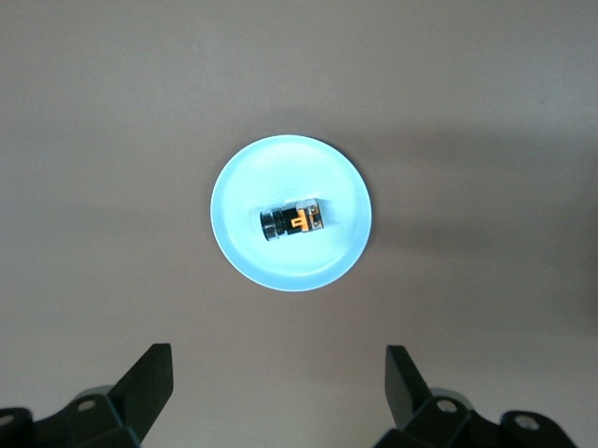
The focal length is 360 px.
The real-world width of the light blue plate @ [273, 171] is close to 18.5 centimetres.
